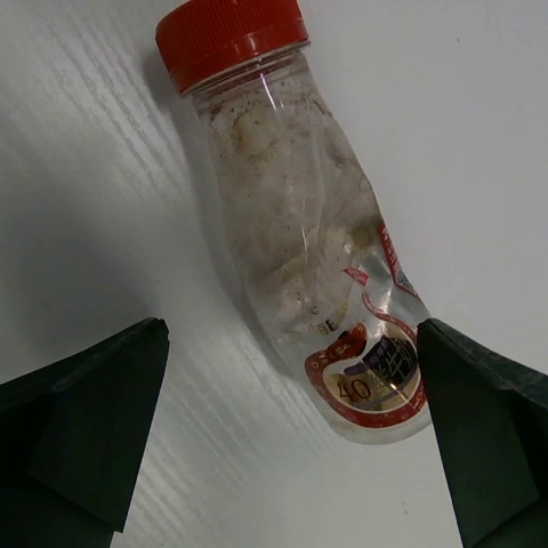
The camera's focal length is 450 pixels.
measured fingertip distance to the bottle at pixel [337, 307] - 2 cm
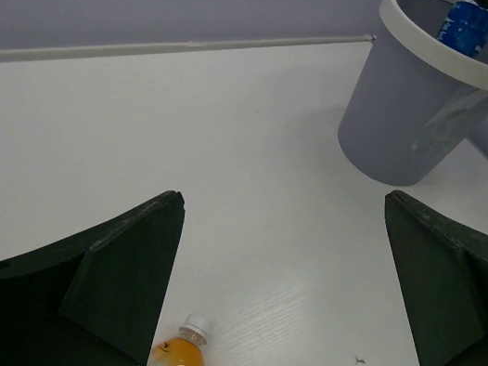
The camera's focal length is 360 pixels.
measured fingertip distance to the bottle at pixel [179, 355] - 27 cm
